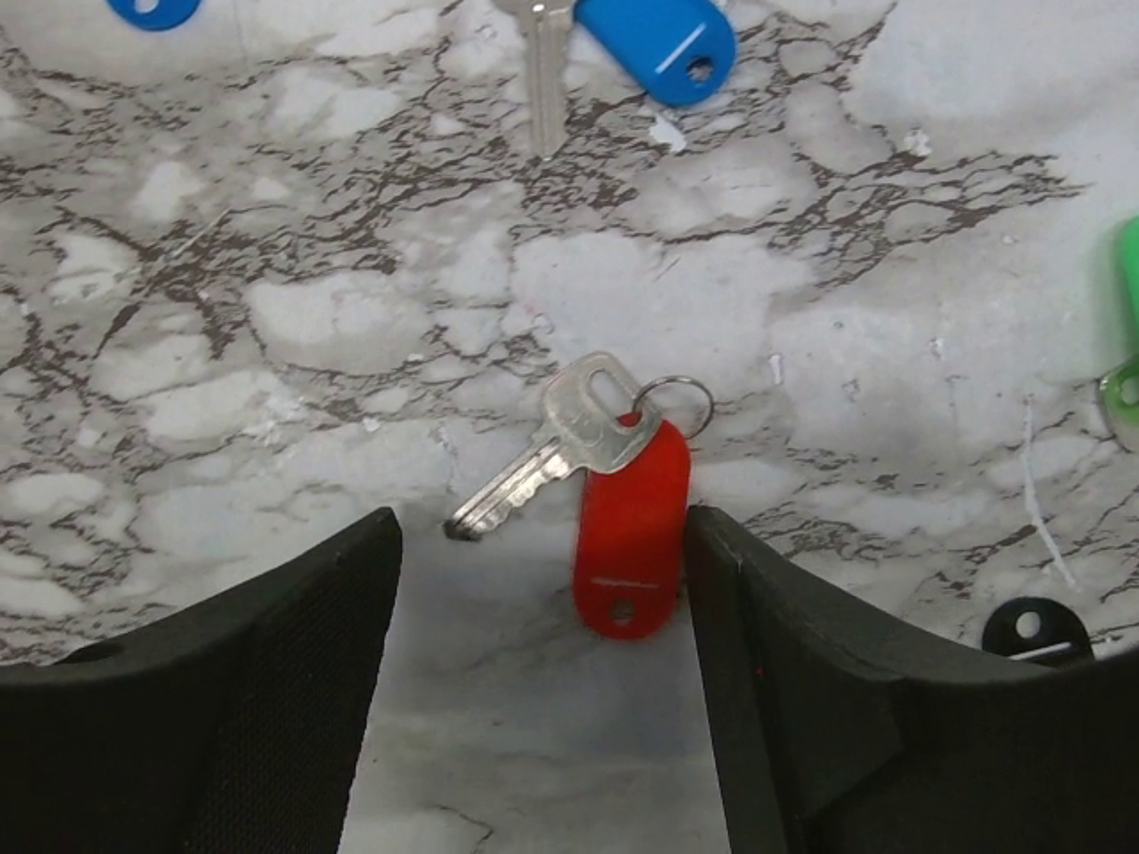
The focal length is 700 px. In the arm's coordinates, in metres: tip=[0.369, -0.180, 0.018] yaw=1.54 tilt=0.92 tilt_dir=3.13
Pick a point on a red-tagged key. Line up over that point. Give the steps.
Red-tagged key: at (632, 523)
Going straight down, the gripper lands at: (543, 521)
Gap right in the picture ≈ 0.019 m
Gap up in the picture ≈ 0.000 m
Picture right, in the arm's axes = (cos(yaw), sin(yaw)) = (cos(1.54), sin(1.54)) = (0.031, 1.000)
Picture up, in the arm's axes = (-sin(yaw), cos(yaw)) = (-1.000, 0.031)
Move = gap right × picture right + gap up × picture up = 0.019 × (0.031, 1.000) + 0.000 × (-1.000, 0.031) = (0.001, 0.019) m
Goal = tip + move = (0.369, -0.180) + (0.001, 0.019) = (0.370, -0.161) m
Length of the move = √(0.001² + 0.019²) = 0.019 m
Lined up before the move (within 0.02 m)? 0.019 < 0.02, so yes
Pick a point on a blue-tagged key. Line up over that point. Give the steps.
Blue-tagged key: at (657, 40)
Going straight down, the gripper lands at: (543, 521)
Gap right in the picture ≈ 0.025 m
Gap up in the picture ≈ 0.104 m
Picture right, in the arm's axes = (cos(yaw), sin(yaw)) = (cos(1.54), sin(1.54)) = (0.031, 1.000)
Picture up, in the arm's axes = (-sin(yaw), cos(yaw)) = (-1.000, 0.031)
Move = gap right × picture right + gap up × picture up = 0.025 × (0.031, 1.000) + 0.104 × (-1.000, 0.031) = (-0.103, 0.028) m
Goal = tip + move = (0.369, -0.180) + (-0.103, 0.028) = (0.266, -0.152) m
Length of the move = √((-0.103)² + 0.028²) = 0.107 m
Lined up before the move (within 0.02 m)? 0.107 ≥ 0.02, so no
